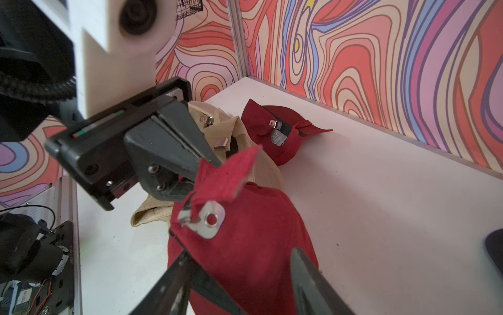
lateral delta fingertips to the dark red cotton baseball cap seen at (278, 129)
(1) left: 90mm
(2) right: 90mm
=> (2) right: 90mm
How far is it, along the gripper's heading, from the fingertips to the dark red cotton baseball cap seen at (278, 129)?
(1) 255mm
(2) 385mm
=> (2) 385mm
